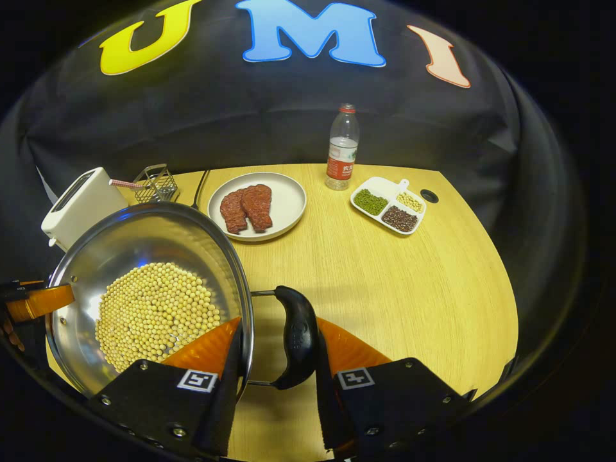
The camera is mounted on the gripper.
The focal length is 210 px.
How far off is the point at 342,89 from whoever took this picture? Round it.
39 cm
How much farther off is the point at 371,223 than the point at 222,239? Round it.
26 cm
How far off is the point at 199,137 from whoever took this picture? Round it.
45 cm
Ranking the point at 310,172 and the point at 284,272 by distance from the camera, which comes out farther?
the point at 310,172
